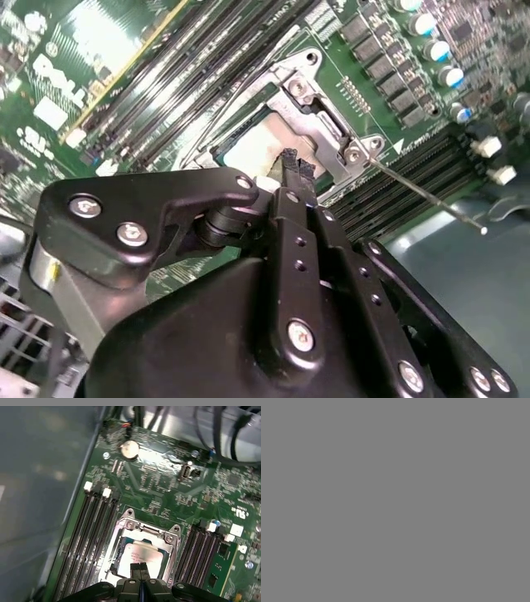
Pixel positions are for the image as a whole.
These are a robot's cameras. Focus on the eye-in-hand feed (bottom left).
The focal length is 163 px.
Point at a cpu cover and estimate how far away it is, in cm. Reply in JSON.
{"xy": [143, 532], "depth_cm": 17.8}
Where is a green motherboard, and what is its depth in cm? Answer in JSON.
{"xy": [163, 487], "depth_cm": 18.4}
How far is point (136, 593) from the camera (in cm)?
9.1
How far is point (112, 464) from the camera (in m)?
0.184
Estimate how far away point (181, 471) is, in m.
0.183
